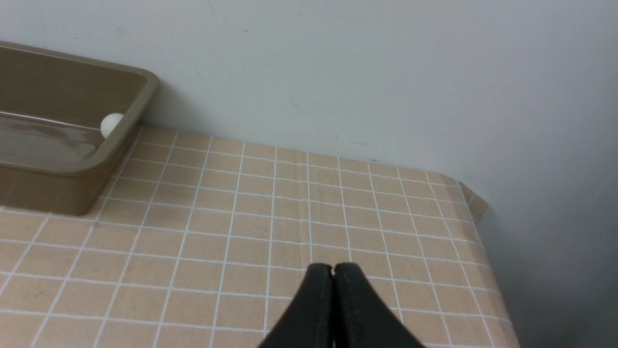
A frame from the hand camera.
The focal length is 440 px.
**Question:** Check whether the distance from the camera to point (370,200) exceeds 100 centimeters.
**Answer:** No.

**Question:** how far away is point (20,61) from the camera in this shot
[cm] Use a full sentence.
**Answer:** Point (20,61) lies at roughly 55.2 centimeters from the camera.

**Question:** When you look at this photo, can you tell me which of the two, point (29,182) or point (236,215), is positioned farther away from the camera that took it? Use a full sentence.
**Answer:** For point (29,182) versus point (236,215), the deeper object is point (236,215).

